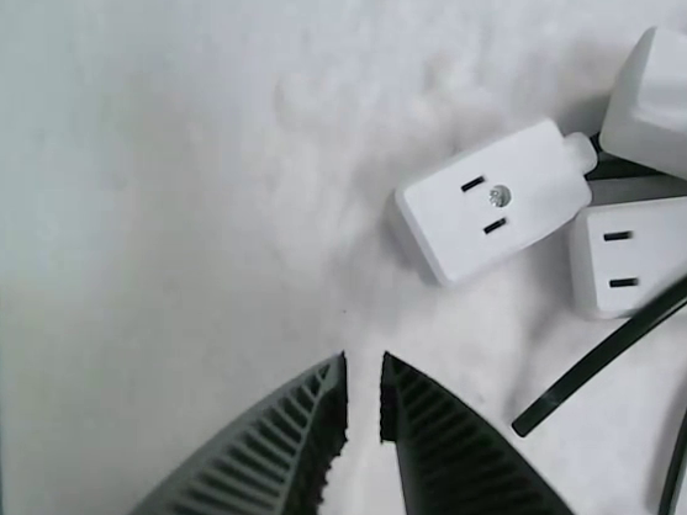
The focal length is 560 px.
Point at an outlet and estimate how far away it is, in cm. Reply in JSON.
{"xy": [496, 216], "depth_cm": 12.4}
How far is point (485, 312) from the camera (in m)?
0.149
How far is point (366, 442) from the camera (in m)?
0.153
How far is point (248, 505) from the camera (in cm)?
8.6
